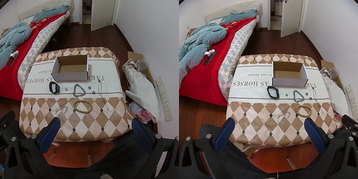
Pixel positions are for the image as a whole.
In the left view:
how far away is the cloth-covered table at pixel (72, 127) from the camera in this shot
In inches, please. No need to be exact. About 13in
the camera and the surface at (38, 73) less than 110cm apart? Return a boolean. True
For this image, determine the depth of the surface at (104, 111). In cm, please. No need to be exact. About 37cm
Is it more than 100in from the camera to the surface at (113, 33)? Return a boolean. False
